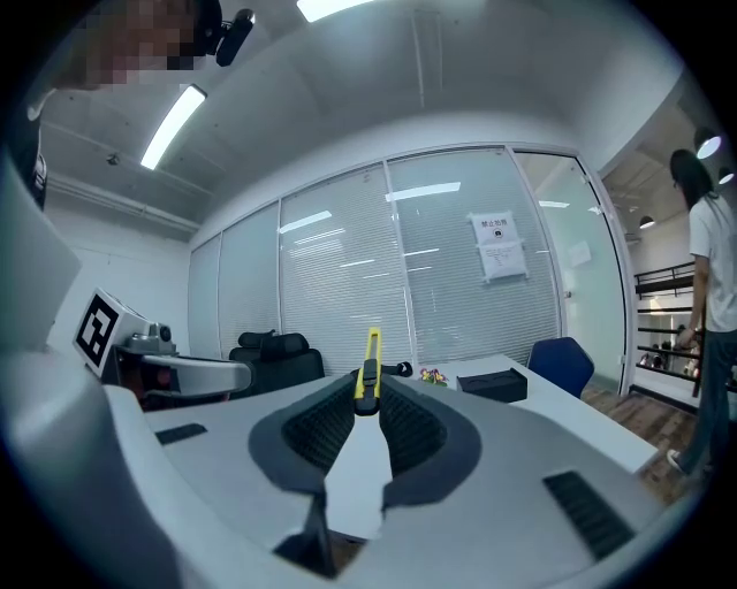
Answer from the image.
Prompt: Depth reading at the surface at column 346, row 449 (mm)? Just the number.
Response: 388

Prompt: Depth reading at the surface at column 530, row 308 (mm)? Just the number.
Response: 890

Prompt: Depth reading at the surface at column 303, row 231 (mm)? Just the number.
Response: 1417

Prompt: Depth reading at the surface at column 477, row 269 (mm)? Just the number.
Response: 1019

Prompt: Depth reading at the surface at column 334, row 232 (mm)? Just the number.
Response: 1328

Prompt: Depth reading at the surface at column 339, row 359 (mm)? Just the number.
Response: 1224

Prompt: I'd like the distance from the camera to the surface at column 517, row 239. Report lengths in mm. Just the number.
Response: 938

